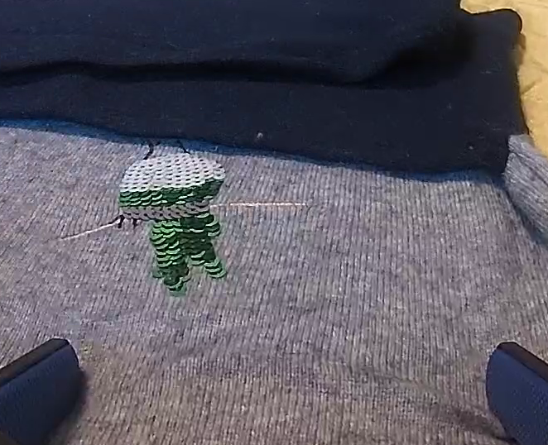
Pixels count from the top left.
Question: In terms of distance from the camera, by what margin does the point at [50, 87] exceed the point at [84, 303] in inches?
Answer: 3.0

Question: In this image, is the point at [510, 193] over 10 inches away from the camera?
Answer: nope

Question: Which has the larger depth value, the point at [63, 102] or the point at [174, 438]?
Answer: point at [63, 102]

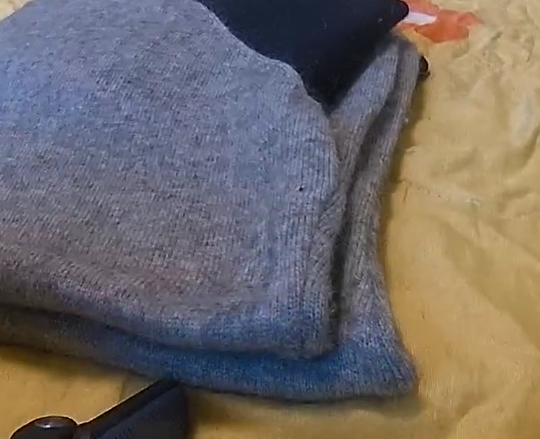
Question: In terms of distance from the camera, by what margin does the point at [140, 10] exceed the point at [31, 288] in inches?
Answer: 5.3

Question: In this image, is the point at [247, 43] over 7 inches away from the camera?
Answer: yep

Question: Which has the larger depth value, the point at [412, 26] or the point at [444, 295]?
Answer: point at [412, 26]

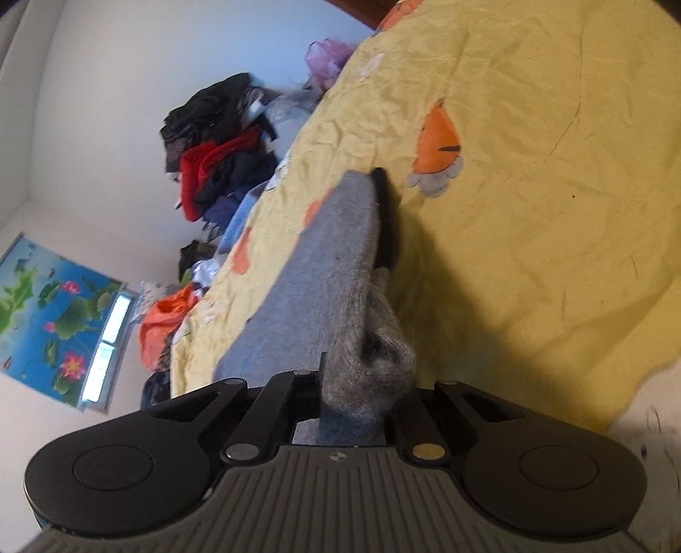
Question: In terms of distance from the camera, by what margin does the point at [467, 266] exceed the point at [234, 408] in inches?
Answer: 3.0

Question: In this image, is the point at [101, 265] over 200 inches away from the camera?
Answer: nope

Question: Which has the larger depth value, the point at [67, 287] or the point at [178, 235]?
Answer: point at [178, 235]

